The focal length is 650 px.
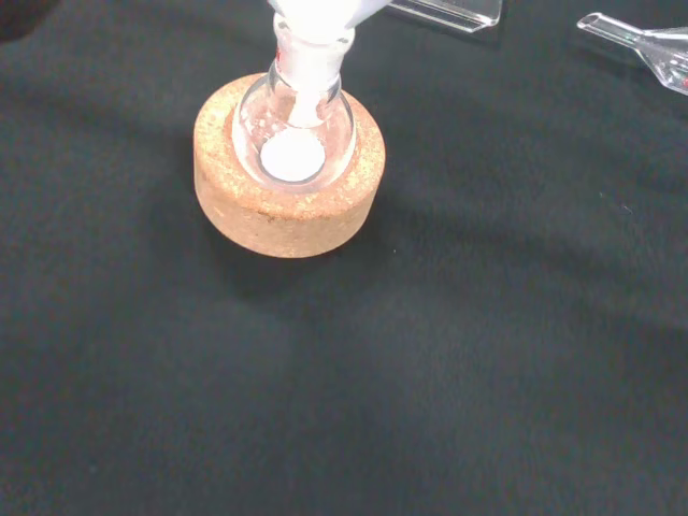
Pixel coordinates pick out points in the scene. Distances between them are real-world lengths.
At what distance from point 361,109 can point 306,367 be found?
4.49 inches

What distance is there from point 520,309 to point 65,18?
0.253 meters

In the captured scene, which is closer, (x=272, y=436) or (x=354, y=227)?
(x=272, y=436)

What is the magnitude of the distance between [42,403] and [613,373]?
0.221 m

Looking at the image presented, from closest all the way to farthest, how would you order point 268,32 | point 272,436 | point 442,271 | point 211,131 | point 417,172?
point 272,436
point 211,131
point 442,271
point 417,172
point 268,32

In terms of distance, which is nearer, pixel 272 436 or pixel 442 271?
pixel 272 436

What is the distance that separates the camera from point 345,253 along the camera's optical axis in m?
0.281

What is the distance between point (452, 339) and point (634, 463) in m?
0.084

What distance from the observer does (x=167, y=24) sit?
330 mm

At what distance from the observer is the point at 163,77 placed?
312 mm

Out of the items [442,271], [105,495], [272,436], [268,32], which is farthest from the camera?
[268,32]

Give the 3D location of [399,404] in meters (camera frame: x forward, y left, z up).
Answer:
(0.251, -0.020, -0.056)

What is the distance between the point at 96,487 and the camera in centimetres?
21.5

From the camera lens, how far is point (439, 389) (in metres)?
0.257

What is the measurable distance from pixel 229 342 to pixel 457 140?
157 mm

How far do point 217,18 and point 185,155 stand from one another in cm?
9.2

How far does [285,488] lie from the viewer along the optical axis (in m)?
0.226

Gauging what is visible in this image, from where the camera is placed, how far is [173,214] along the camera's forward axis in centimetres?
27.4

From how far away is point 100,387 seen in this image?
0.760 feet

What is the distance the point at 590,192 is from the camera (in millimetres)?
329

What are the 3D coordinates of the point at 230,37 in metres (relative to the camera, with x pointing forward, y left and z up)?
(0.335, 0.059, 0.113)

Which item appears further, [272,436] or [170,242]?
[170,242]

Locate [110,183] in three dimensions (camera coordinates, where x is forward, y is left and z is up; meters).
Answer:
(0.276, 0.099, 0.032)
